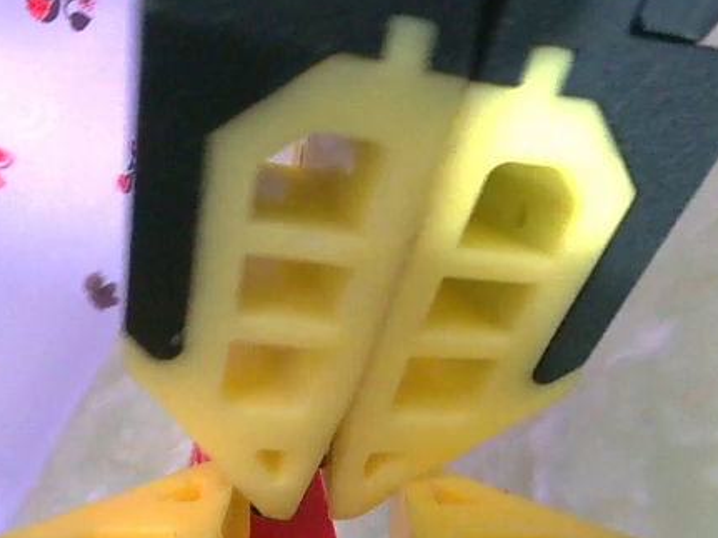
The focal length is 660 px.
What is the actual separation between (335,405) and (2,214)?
611 millimetres

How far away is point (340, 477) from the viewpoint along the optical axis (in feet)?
0.267

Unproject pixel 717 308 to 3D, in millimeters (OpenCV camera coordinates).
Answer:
(137, 15, 261)

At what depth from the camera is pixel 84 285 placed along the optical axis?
0.632 metres

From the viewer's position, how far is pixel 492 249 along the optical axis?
6.4cm

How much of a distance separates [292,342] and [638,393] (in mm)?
230

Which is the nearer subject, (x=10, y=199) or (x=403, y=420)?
(x=403, y=420)

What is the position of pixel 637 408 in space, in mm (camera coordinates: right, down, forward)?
(105, 53, 258)

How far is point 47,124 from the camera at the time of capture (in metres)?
0.617

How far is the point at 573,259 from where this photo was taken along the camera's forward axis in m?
0.066

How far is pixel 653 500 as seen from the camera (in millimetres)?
236

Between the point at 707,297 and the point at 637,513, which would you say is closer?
the point at 637,513

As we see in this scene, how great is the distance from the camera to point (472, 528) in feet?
0.245

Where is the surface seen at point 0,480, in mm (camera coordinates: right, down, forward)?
(-320, 189, 565)

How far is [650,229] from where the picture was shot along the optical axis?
6.5cm

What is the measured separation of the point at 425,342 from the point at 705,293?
0.236 m

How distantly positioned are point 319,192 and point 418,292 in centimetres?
1.4

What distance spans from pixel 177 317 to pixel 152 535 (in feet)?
0.090

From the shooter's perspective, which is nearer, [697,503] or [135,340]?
[135,340]

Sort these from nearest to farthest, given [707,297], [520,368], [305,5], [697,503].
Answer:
[305,5], [520,368], [697,503], [707,297]

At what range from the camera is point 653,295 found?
280 millimetres

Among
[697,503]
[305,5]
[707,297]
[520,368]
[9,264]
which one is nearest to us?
[305,5]

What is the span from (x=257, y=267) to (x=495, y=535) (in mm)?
39
